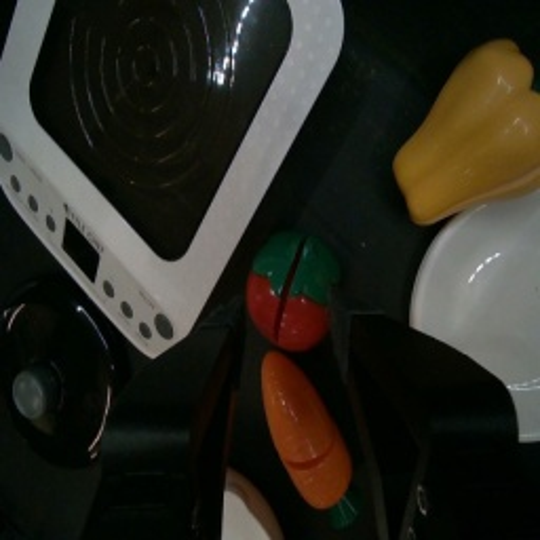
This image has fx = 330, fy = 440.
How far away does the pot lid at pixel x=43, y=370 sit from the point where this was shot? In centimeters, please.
22.8 cm.

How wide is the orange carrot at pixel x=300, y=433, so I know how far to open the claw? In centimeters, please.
3.1 cm.

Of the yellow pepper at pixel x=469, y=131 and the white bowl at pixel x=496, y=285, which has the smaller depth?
The yellow pepper.

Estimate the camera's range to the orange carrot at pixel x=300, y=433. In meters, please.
0.180 m.

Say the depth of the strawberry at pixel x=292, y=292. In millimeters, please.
166 mm.

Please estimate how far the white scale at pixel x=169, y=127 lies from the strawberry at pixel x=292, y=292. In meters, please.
0.093 m.

